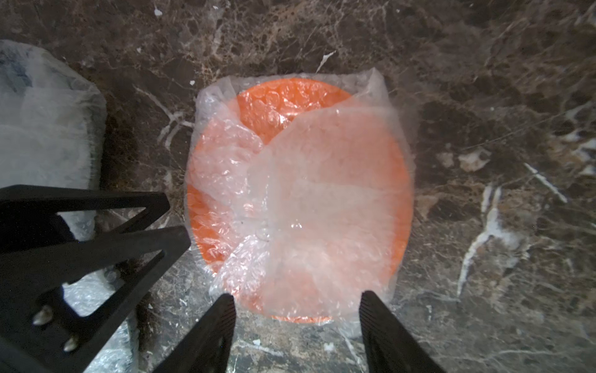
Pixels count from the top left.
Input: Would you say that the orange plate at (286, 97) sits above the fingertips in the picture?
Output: yes
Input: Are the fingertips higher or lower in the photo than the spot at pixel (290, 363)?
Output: higher
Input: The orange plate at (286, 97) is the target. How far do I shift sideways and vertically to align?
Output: left by 7 mm, up by 76 mm
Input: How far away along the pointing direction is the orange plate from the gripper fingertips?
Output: 71 mm
